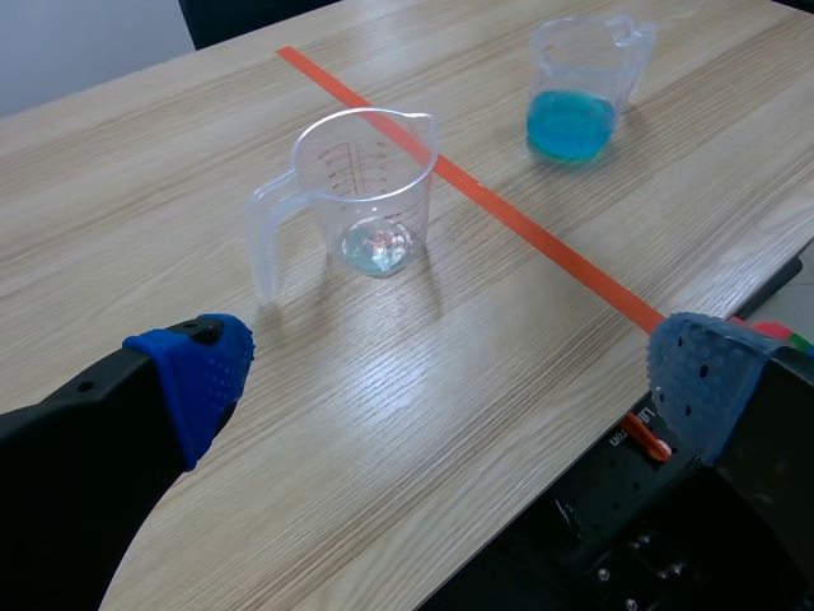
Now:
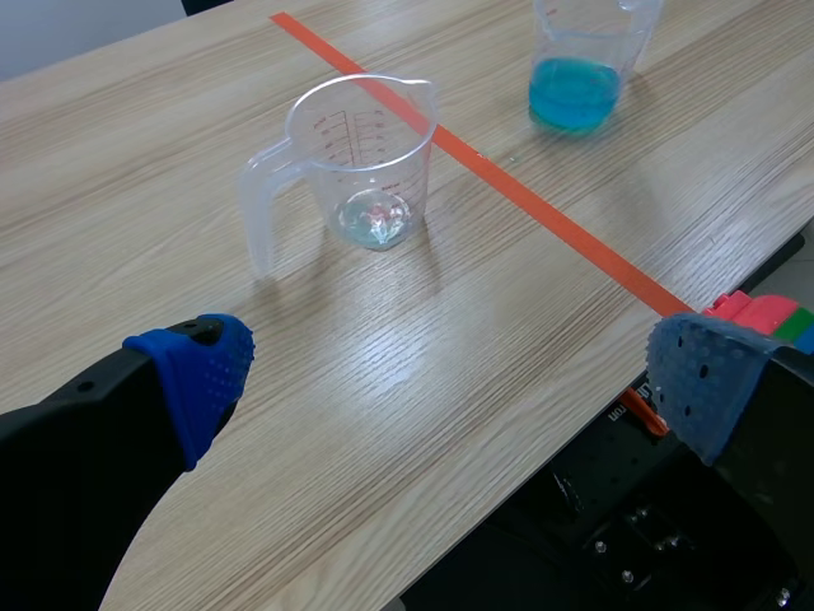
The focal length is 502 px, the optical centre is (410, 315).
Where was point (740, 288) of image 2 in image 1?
[736, 314]
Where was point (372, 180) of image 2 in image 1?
[374, 208]
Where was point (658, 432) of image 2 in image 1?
[659, 457]
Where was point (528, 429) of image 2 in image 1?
[529, 455]
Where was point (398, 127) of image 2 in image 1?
[400, 158]
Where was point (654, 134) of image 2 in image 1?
[649, 163]
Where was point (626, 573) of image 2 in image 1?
[630, 601]
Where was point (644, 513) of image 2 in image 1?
[646, 540]
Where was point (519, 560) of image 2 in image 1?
[522, 588]
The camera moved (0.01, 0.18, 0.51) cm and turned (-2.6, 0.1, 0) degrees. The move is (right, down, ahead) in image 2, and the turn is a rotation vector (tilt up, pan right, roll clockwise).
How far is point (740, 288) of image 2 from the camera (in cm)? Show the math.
Match in image 1: (736, 314)
Lens distortion: small
With the camera's turn undone = (736, 314) rotated by (2.6, -0.1, 0) degrees = (735, 291)
Disparity in x = 735 - 740 = -5 px, too small to triangulate
Depth ~ 34.7 cm
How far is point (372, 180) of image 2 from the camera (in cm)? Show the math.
Match in image 1: (374, 208)
Lens distortion: small
With the camera's turn undone = (374, 208) rotated by (2.6, -0.1, 0) degrees = (373, 184)
Disparity in y = 184 - 180 = 4 px, too small to triangulate
Depth ~ 29.1 cm
